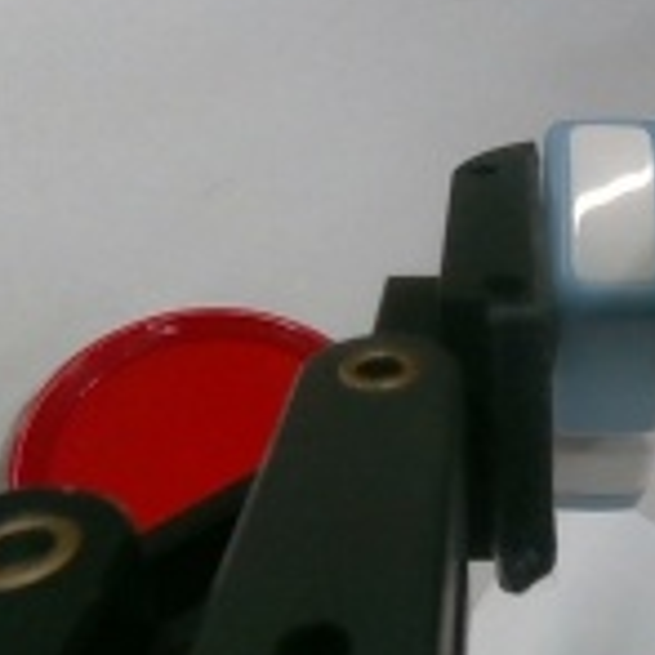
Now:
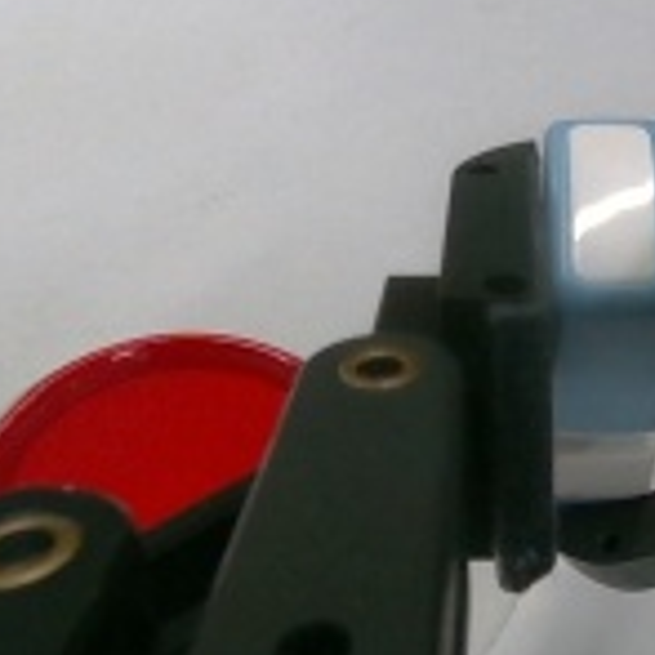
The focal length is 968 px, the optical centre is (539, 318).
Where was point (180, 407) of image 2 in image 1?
[204, 376]
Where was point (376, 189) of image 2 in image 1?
[371, 171]
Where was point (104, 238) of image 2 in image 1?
[119, 228]
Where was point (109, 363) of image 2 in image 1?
[136, 338]
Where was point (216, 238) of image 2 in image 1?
[223, 223]
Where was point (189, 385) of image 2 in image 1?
[211, 355]
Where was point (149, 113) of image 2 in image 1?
[151, 110]
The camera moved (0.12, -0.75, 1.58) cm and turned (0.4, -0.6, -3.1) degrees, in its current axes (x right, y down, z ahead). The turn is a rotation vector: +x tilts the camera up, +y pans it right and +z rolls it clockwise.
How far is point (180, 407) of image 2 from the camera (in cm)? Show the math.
In image 1: (204, 376)
Lens distortion: small
Without the rotation = (204, 376) rotated by (-0.4, 0.6, 3.1) degrees = (212, 365)
Shift in y = 365 - 407 = -42 px
Pixels from centre = 365 - 318 = 47 px
Depth = (focal length · move down - pixels from centre · move ahead) / shift = (968 · (-0.75) - 47 · 1.58) / (-42) = (-726 - 74.26) / (-42) = -800.26 / (-42) = 19.1 cm
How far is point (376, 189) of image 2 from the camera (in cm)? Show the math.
In image 1: (371, 171)
Lens distortion: small
Without the rotation = (371, 171) rotated by (-0.4, 0.6, 3.1) degrees = (390, 170)
Shift in y = 170 - 189 = -19 px
Pixels from centre = 170 - 318 = -148 px
Depth = (focal length · move down - pixels from centre · move ahead) / shift = (968 · (-0.75) - (-148) · 1.58) / (-19) = (-726 - (-233.84)) / (-19) = -492.16 / (-19) = 25.9 cm
